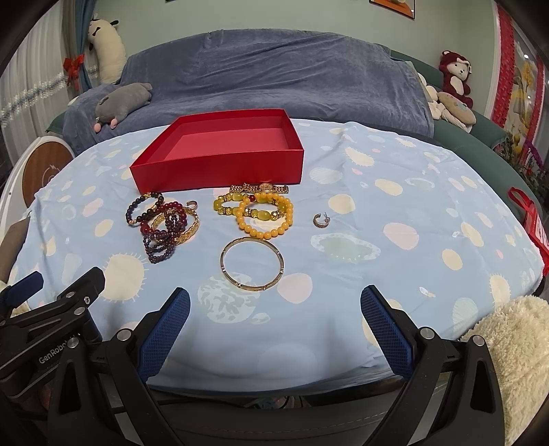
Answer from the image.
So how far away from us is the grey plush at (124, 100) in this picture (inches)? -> 32.4 inches
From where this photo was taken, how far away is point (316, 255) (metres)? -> 0.200 metres
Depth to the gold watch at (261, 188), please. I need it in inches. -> 10.6 inches
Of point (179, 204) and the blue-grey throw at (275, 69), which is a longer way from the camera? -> the blue-grey throw at (275, 69)
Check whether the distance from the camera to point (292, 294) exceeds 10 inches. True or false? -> false
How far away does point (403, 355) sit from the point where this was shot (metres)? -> 0.060 metres
